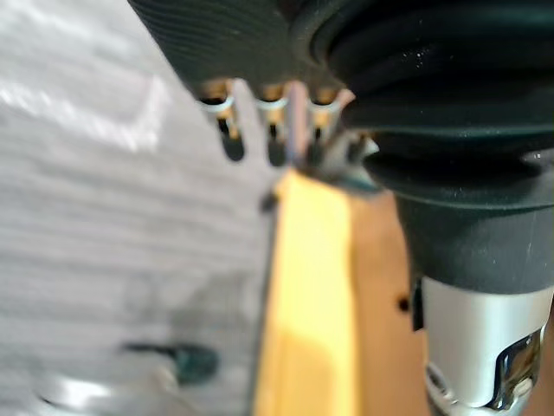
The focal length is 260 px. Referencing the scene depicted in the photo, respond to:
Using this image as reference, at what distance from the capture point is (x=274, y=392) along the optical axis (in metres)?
0.382

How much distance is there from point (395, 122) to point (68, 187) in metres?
0.661

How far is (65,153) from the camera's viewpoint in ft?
1.810

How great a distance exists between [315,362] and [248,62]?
0.446 metres

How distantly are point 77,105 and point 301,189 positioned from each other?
559 mm

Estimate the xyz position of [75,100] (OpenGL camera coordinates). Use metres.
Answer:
(-0.490, 0.274, -0.612)

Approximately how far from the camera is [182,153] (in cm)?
68.6

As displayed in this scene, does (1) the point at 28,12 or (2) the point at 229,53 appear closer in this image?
(2) the point at 229,53

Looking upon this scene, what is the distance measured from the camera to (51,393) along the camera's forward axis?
40.5cm

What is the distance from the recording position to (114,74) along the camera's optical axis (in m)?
0.691

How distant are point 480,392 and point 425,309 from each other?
0.026 meters

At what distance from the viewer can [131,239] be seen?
0.544 meters

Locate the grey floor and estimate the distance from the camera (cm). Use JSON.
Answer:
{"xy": [105, 217], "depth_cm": 53.9}

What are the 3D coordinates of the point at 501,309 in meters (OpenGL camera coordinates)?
(0.050, -0.022, -0.061)

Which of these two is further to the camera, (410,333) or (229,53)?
(410,333)

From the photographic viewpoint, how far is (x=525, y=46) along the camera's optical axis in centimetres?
4.3

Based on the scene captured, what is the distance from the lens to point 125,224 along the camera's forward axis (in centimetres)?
55.2

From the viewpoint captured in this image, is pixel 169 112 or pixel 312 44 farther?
pixel 169 112
